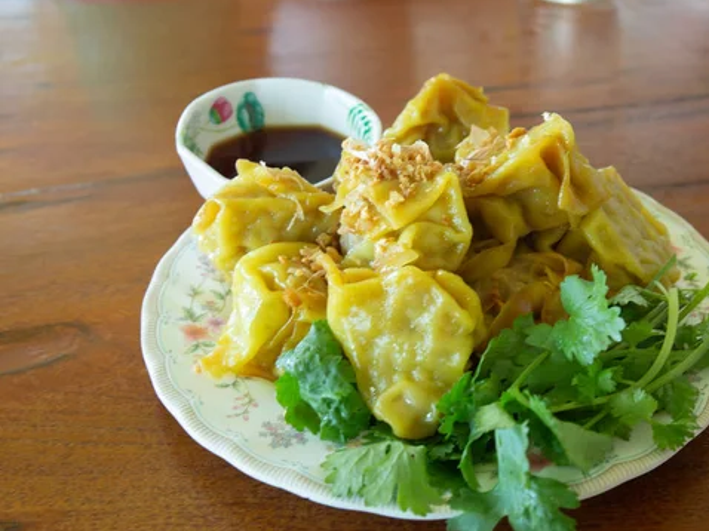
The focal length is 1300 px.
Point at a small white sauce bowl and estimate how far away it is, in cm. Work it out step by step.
Pixel: (264, 113)
Opposite edges: (177, 135), (361, 100)
Size in pixels = sqrt((361 - 177)^2 + (135 - 100)^2) = 187 px
Actual size ≈ 7.9 cm
Distance from the camera = focal length * actual size / size in pixels = 1300 * 7.9 / 187 = 54.9 cm
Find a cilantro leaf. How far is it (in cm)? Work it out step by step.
Pixel: (321, 387)
Opposite edges: (303, 338), (341, 442)
Size in pixels = sqrt((341 - 303)^2 + (442 - 338)^2) = 111 px
Actual size ≈ 3.4 cm
Distance from the camera = focal length * actual size / size in pixels = 1300 * 3.4 / 111 = 39.8 cm
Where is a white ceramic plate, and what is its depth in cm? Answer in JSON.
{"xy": [294, 453], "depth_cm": 39.4}
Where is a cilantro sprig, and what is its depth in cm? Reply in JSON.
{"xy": [525, 407], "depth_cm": 38.4}
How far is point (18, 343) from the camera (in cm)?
46.9
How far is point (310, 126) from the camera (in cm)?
55.7
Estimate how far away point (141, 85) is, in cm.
67.5
